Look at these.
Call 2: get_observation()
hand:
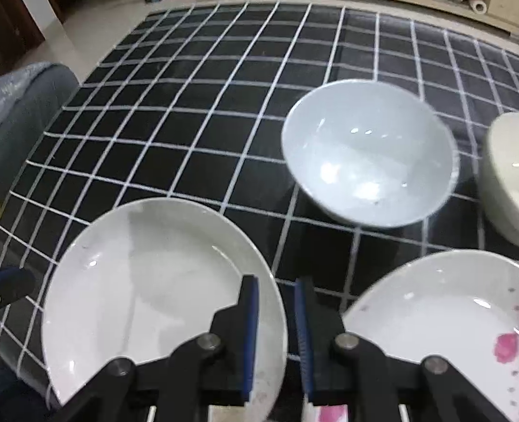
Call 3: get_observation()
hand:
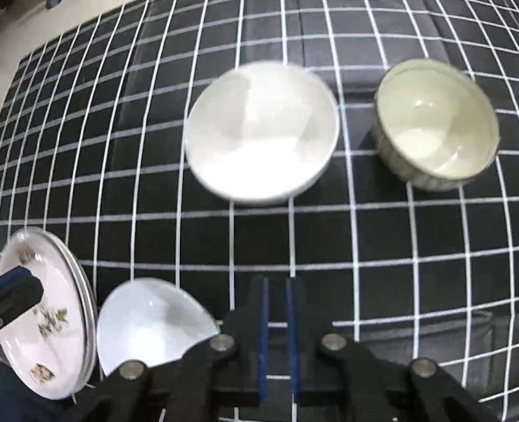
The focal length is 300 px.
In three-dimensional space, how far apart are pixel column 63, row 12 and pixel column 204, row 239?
1987mm
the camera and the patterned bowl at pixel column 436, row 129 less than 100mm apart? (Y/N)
N
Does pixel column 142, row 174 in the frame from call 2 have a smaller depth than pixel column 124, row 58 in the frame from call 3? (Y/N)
Y
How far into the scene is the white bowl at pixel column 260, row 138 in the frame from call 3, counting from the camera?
264mm
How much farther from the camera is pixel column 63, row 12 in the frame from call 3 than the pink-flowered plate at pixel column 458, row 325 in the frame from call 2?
1069mm
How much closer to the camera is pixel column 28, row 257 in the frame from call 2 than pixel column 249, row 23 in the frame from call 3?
62mm
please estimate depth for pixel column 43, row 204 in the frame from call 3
317mm
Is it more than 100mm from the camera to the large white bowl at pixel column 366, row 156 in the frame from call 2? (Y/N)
Y
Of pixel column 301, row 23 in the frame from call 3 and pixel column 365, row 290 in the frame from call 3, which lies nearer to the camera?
pixel column 365, row 290 in the frame from call 3
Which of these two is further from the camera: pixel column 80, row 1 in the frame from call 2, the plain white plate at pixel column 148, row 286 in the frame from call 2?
pixel column 80, row 1 in the frame from call 2
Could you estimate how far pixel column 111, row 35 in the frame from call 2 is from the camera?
1456mm
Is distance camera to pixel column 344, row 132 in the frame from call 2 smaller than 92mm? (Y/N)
N
